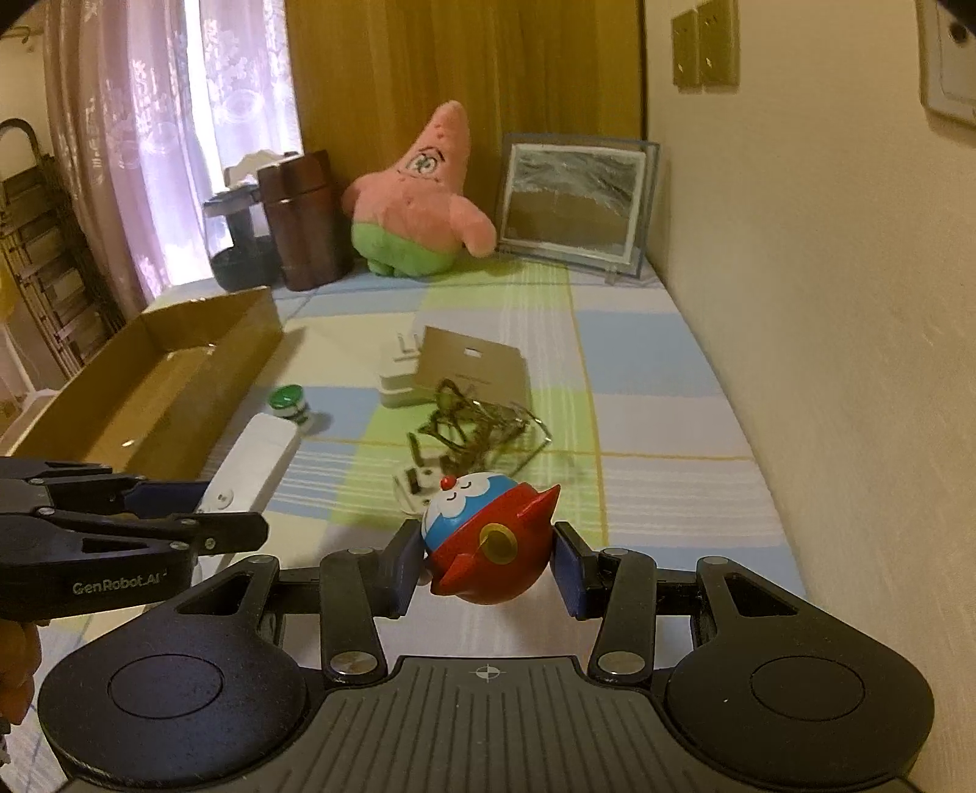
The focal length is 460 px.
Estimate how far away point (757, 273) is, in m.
0.281
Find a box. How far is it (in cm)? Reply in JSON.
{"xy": [150, 405], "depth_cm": 40.5}
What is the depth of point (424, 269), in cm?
55.5
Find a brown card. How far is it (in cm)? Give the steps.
Pixel: (486, 370)
Edge pixels: (419, 356), (528, 379)
Size in pixels = √((528 - 419)² + (379 - 356)²) = 111 px
True size ≈ 9.0 cm
Depth = focal length · true size / size in pixels = 460 · 9.0 / 111 = 37.3 cm
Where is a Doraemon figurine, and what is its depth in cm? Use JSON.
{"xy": [486, 529], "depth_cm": 12.0}
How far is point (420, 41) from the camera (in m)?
0.459
